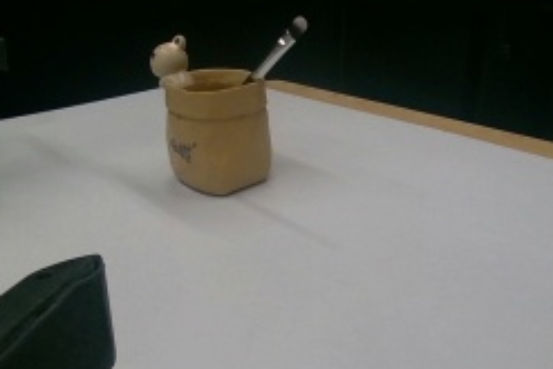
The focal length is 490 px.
For the cup, the width is 3 inches.
